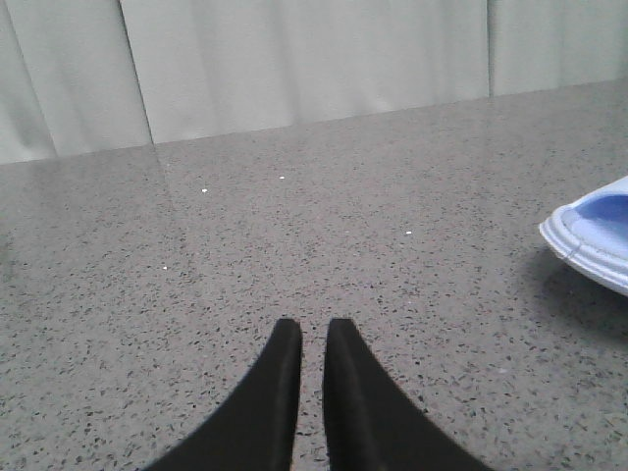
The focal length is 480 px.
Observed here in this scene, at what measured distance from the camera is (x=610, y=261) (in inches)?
8.27

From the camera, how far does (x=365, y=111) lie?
627mm

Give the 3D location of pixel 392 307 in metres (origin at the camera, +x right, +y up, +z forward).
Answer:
(0.041, -0.048, 0.255)

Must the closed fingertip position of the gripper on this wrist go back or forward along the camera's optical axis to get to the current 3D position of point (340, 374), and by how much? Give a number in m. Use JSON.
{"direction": "back", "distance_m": 0.029}

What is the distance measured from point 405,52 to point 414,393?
19.28 inches

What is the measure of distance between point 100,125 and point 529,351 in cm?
54.9

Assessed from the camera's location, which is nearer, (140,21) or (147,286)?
(147,286)

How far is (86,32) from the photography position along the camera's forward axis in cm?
54.9

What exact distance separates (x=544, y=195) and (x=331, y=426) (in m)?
0.305

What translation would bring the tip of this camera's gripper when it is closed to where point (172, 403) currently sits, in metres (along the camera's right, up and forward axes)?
(-0.062, -0.049, 0.097)

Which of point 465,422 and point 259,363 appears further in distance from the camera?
point 465,422

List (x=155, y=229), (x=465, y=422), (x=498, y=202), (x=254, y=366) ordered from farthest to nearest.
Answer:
(x=155, y=229), (x=498, y=202), (x=465, y=422), (x=254, y=366)

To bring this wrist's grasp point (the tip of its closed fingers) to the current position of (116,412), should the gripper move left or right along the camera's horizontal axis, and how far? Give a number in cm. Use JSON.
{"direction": "left", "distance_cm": 8.6}

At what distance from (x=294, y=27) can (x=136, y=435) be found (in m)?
0.495

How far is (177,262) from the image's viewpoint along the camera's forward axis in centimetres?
32.8

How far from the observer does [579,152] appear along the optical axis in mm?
414

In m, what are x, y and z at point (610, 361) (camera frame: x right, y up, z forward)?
(0.124, -0.061, 0.204)

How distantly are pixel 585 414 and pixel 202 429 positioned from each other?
0.169 m

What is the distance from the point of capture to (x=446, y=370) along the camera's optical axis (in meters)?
0.210

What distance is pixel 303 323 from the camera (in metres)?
0.252

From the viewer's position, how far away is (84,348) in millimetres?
256

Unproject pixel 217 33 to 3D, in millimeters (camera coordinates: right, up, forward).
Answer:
(-113, 211, 564)

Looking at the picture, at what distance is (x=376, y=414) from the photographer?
75 mm

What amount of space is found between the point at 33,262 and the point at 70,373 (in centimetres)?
14.9

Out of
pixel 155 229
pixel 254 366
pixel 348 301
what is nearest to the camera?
pixel 254 366

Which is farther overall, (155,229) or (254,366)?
(155,229)

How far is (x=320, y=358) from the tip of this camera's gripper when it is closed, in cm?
11.5
